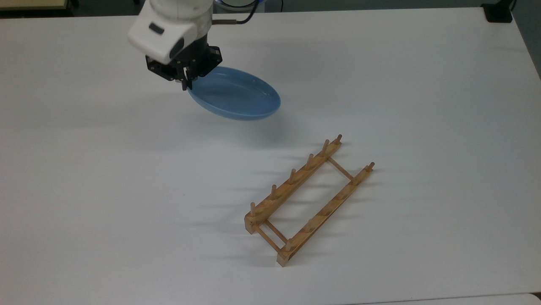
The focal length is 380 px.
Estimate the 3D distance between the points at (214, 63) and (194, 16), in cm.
15.8
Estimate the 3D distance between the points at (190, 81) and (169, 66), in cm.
4.8
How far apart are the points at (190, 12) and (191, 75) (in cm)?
18.9
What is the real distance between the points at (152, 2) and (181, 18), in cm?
4.4
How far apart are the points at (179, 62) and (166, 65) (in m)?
0.052
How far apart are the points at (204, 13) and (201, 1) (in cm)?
2.0
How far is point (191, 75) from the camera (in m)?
0.677
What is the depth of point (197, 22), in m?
0.516
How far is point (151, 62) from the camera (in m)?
0.625
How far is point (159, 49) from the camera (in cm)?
50.2
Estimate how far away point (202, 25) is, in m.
0.529
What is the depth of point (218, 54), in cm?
65.4
